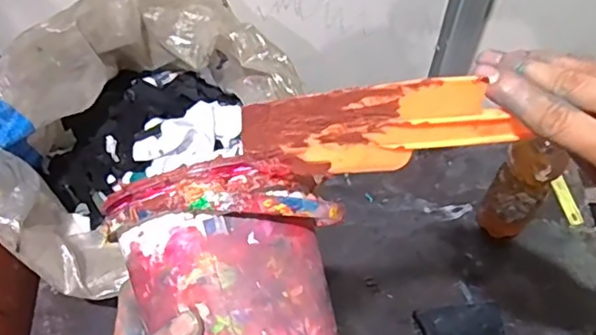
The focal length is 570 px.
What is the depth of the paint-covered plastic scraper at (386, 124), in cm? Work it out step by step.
Opposite edges: (243, 150), (510, 115)
Actual size ≈ 13.4 cm
Size in pixels = √((510 − 243)² + (150 − 115)²) = 269 px
Depth = focal length × actual size / size in pixels = 570 × 13.4 / 269 = 28.4 cm
